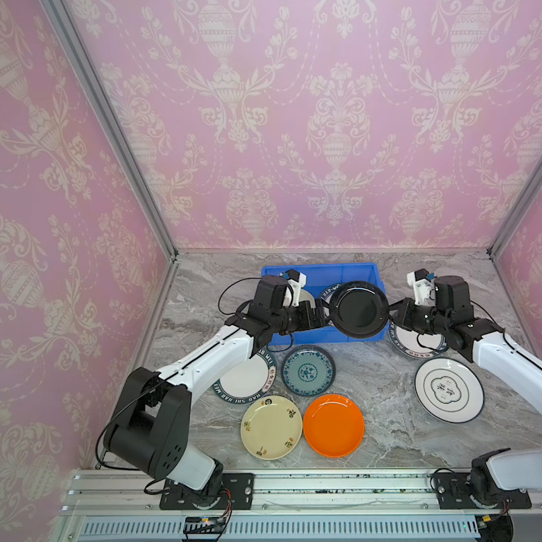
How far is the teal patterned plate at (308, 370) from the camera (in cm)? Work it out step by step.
Real size ≈ 14.2 cm
Endpoints: (297, 393), (320, 347)
Apparent size = sqrt((320 - 297)^2 + (393 - 347)^2) = 51 px
Focal length ≈ 340 px
Distance = focal length * real size / apparent size = 340 * 14.2 / 51 = 94.7 cm
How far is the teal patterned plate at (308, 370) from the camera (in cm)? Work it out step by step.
Real size ≈ 14.7 cm
Endpoints: (284, 358), (331, 382)
Apparent size = sqrt((331 - 284)^2 + (382 - 358)^2) = 53 px
Distance = focal length * real size / apparent size = 340 * 14.7 / 53 = 94.3 cm
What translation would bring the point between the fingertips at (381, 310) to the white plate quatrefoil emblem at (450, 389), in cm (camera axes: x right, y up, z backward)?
19.2, -21.6, -4.6
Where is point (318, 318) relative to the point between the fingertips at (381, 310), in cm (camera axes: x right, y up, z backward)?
-16.1, -1.1, 9.1
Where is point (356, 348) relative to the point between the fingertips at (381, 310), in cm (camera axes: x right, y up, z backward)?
-4.8, -12.4, -13.4
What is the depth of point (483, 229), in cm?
119.4
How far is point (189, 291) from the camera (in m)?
1.126
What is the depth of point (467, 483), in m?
0.749
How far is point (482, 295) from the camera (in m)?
1.114
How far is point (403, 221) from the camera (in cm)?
117.4
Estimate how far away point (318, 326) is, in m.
0.762
